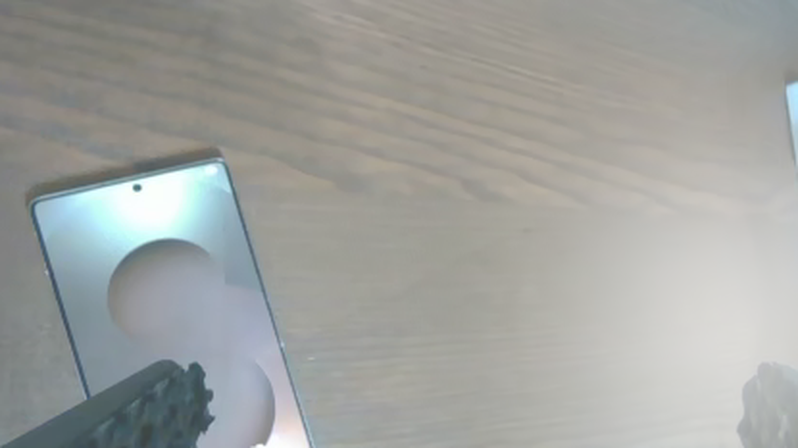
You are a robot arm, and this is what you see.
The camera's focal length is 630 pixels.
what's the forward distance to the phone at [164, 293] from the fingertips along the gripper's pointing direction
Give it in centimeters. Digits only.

14.0

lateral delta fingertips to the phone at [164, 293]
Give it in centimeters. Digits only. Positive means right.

-12.9

